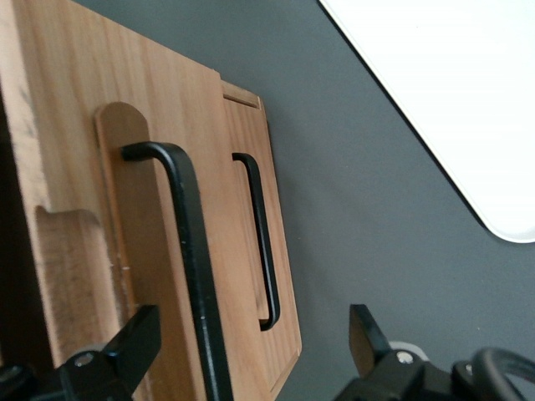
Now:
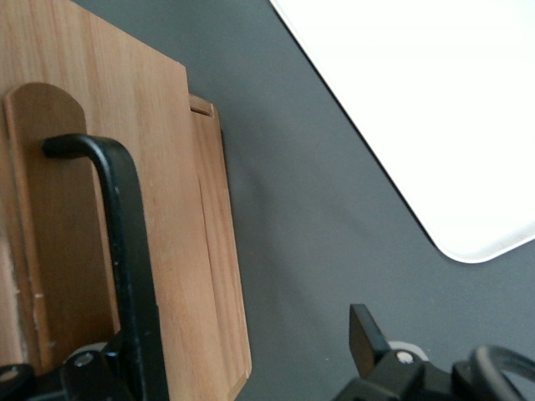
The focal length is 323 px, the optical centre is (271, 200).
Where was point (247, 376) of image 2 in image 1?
[298, 354]
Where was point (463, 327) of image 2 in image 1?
[515, 306]
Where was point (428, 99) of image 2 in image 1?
[477, 82]
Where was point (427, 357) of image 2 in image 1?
[477, 336]
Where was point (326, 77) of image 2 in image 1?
[371, 65]
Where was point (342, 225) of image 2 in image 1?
[389, 210]
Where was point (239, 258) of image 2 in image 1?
[287, 243]
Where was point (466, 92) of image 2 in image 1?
[518, 72]
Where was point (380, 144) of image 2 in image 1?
[428, 128]
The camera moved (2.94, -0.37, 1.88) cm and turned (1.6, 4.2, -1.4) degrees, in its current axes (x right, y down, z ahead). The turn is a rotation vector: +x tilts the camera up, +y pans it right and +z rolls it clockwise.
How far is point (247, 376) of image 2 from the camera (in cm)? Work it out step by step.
In image 1: (298, 354)
Lens distortion: small
With the camera's turn undone = (298, 354) rotated by (-1.6, -4.2, 1.4) degrees = (271, 365)
Shift in x = 271 - 247 = 24 px
Pixels from centre = 271 - 271 = 0 px
Depth = (focal length * move right - pixels from centre * move ahead) / shift = (323 * 2.94 - 0 * 1.88) / 24 = (949.62 - 0) / 24 = 949.62 / 24 = 39.6 cm
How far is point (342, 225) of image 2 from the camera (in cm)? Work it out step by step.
In image 1: (389, 210)
Lens distortion: small
With the camera's turn undone = (389, 210) rotated by (-1.6, -4.2, 1.4) degrees = (363, 221)
Shift in x = 363 - 342 = 21 px
Pixels from centre = 363 - 271 = 92 px
Depth = (focal length * move right - pixels from centre * move ahead) / shift = (323 * 2.94 - 92 * 1.88) / 21 = (949.62 - 172.96) / 21 = 776.66 / 21 = 37.0 cm
